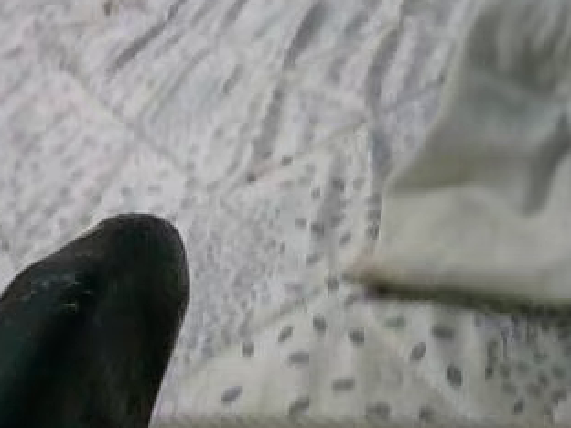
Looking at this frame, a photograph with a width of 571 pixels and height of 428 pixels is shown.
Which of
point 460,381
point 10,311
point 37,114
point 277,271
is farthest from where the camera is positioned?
point 37,114

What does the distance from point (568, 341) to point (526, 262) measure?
0.034 m

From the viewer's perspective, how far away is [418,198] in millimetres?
319

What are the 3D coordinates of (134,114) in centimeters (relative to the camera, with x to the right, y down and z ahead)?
(-9.9, -6.6, 50.9)

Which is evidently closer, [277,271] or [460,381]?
[460,381]

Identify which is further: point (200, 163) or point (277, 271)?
point (200, 163)

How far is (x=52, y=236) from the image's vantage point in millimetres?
409

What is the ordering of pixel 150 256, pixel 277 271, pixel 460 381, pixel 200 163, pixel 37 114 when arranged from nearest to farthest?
pixel 150 256, pixel 460 381, pixel 277 271, pixel 200 163, pixel 37 114

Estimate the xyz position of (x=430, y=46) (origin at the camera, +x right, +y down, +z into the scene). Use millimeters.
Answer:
(96, -110, 482)

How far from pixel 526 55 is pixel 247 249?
0.499 ft

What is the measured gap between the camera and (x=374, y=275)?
307mm

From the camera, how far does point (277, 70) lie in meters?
0.509

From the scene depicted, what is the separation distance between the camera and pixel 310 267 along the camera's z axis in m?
0.328

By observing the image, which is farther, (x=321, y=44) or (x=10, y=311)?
(x=321, y=44)

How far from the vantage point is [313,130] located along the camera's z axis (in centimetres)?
42.7

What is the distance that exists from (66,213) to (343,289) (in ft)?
0.616

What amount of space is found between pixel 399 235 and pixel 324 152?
100mm

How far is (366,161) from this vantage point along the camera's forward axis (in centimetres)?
38.7

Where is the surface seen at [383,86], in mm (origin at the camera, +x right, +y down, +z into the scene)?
(60, -78, 451)

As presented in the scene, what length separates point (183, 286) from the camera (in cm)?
11.2

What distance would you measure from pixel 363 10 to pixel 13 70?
297 mm

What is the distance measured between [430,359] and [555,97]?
0.109m

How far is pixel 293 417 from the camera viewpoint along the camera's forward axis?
0.265 meters
